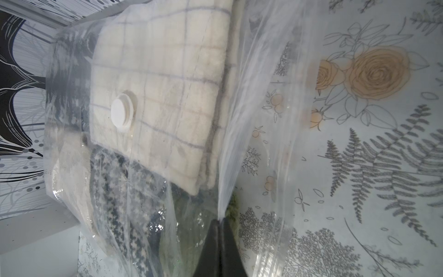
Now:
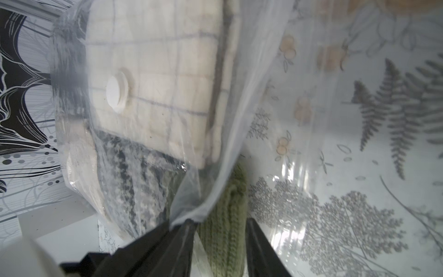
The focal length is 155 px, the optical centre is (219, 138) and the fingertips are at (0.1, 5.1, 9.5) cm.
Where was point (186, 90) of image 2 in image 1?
[187, 124]
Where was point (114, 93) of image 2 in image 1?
[120, 114]
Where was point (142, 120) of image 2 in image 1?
[144, 143]
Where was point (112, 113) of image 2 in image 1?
[114, 132]
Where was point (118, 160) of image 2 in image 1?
[113, 176]
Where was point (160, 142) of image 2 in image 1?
[158, 166]
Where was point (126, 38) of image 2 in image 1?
[134, 66]
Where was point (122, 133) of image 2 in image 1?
[121, 152]
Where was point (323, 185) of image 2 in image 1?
[301, 221]
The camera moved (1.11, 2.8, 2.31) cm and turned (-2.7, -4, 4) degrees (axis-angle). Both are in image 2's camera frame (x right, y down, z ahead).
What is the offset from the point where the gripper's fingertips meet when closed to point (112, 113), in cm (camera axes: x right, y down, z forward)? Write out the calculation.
Match in image 1: (114, 132)
Lens distortion: small, but non-square pixels can throw off triangulation
Depth ≈ 23.2 cm
Right of the camera ≈ -16.0 cm
Down from the camera ≈ -3.5 cm
From the fingertips = (right, down, depth) − fingertips = (-16.0, -3.5, 23.2) − (0.1, 5.1, 9.5) = (-16.1, -8.6, 13.7) cm
Between the fingers? no
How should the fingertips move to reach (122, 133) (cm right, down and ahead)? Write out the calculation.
Match in image 1: (121, 152)
Lens distortion: small, but non-square pixels can throw off triangulation
Depth ≈ 22.4 cm
Right of the camera = (x − centre x) × depth / focal length = (122 − 219) × 22.4 / 155 = -14.0 cm
Down from the camera = (y − centre y) × depth / focal length = (133 − 138) × 22.4 / 155 = -0.7 cm
From the fingertips = (right, down, depth) − fingertips = (-14.0, -0.7, 22.4) − (0.1, 5.1, 9.5) = (-14.1, -5.8, 12.9) cm
Between the fingers? no
